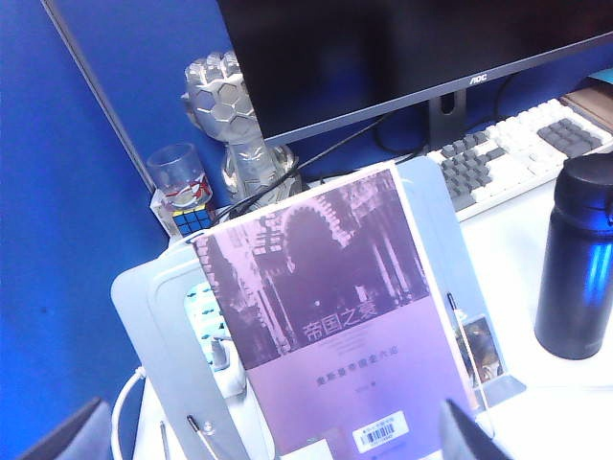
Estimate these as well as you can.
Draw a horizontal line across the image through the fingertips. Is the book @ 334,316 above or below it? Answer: The book @ 334,316 appears above the fingertips in the image.
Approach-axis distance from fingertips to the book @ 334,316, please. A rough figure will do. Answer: The book @ 334,316 is 179 millimetres ahead.
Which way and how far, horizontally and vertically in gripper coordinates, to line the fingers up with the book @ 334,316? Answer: Go 22 millimetres to the right and 126 millimetres down.
